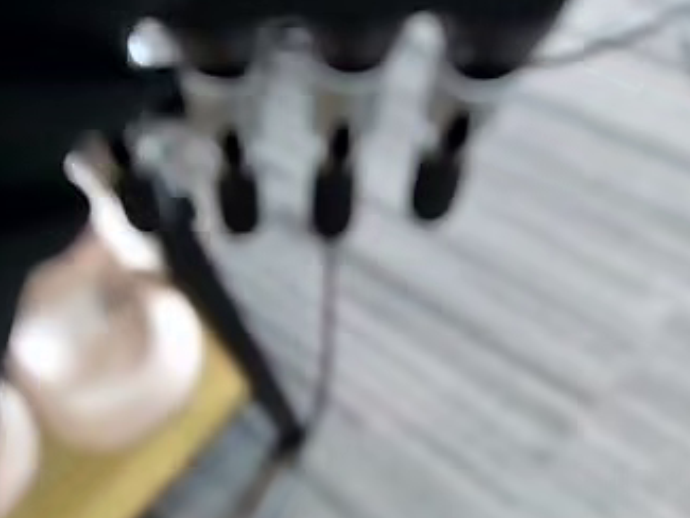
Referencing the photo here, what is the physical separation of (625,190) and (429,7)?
765mm

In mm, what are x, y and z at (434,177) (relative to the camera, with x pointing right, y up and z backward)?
(18, 17, -144)

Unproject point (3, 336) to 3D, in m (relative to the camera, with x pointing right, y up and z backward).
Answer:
(-0.035, -0.008, -0.065)

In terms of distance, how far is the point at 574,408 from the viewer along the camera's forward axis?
0.649m

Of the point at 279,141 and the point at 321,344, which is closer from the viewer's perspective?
the point at 321,344

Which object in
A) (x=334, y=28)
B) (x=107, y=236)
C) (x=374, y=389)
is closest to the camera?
(x=334, y=28)

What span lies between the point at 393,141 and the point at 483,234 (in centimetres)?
18.6

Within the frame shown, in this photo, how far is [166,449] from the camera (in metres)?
0.548

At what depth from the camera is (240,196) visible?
15.3 cm

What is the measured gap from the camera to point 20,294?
0.064 metres

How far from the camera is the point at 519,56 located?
4.20 inches

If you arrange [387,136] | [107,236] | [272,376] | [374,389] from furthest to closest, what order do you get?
[387,136] > [374,389] > [272,376] > [107,236]

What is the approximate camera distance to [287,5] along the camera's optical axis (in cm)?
8.7

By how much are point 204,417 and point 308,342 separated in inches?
7.46

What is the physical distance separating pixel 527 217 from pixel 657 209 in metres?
0.132

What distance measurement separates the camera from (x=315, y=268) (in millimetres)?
783

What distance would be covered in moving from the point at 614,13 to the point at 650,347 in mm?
496

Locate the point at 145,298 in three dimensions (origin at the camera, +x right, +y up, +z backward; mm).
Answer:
(-98, -19, -322)

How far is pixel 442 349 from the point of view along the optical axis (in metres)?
0.702

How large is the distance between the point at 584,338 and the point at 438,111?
0.606 m

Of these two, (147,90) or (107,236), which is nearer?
(147,90)

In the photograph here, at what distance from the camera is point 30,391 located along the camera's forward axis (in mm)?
300

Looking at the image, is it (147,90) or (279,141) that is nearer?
(147,90)
